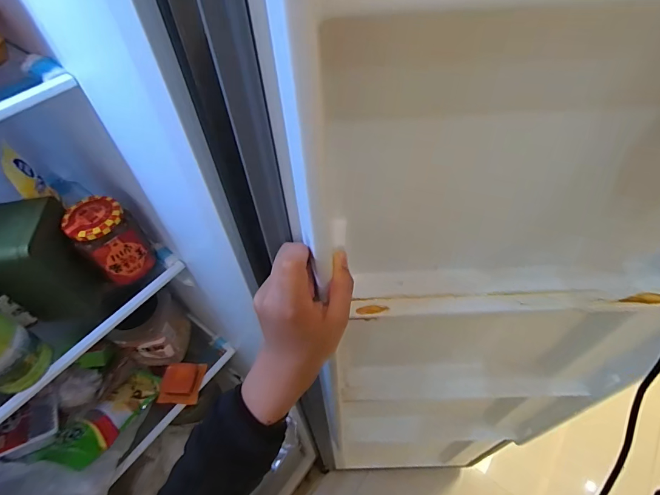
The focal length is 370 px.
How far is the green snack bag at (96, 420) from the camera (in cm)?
64.8
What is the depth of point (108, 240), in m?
0.45
